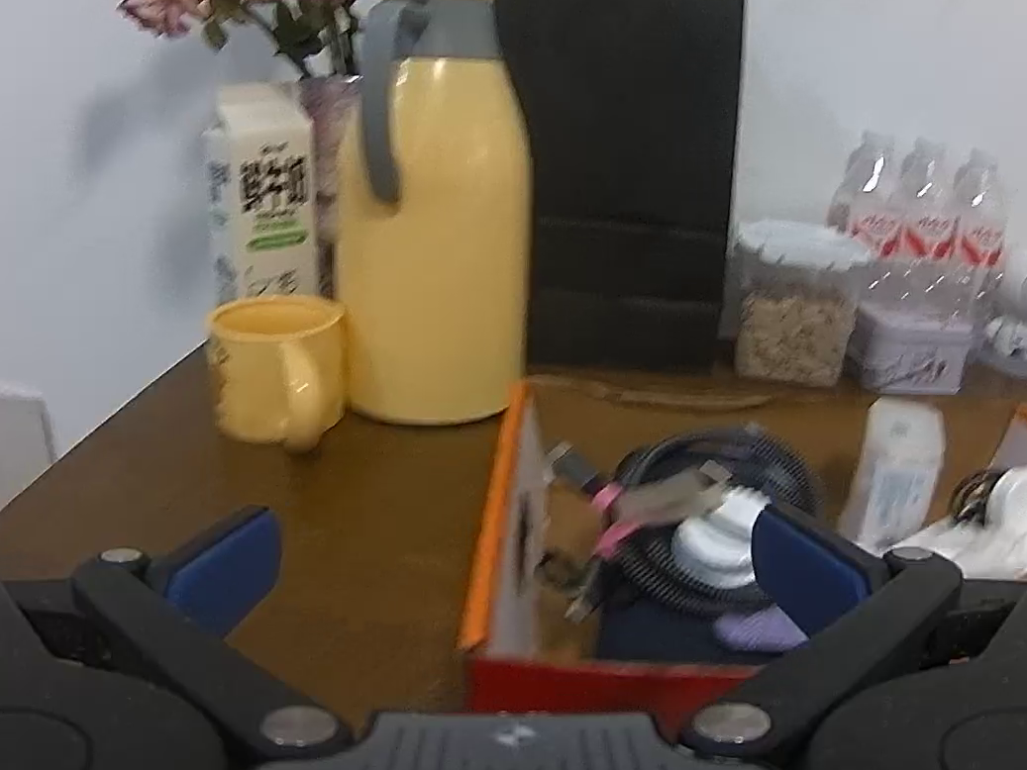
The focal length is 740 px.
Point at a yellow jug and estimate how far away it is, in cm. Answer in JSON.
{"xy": [432, 164], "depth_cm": 45.5}
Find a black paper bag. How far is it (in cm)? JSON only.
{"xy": [624, 79], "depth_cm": 56.7}
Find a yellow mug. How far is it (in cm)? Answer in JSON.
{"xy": [277, 369], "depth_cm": 44.2}
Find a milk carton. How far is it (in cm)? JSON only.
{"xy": [261, 142], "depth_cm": 53.7}
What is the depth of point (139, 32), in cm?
68.2
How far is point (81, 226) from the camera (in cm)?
75.3
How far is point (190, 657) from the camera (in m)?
0.068
